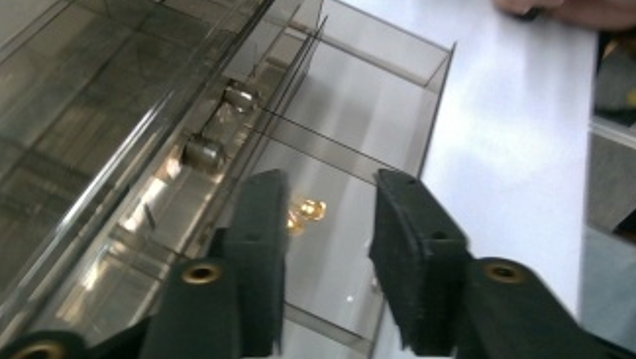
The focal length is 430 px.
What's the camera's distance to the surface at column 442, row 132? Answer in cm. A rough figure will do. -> 27 centimeters
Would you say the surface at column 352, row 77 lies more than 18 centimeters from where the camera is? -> yes
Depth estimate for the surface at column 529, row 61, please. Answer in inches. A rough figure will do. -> 13 inches
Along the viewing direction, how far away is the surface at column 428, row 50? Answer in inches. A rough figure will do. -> 9 inches
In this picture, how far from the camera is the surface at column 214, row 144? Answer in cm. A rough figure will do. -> 13 centimeters
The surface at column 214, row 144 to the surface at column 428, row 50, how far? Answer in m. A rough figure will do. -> 0.14 meters
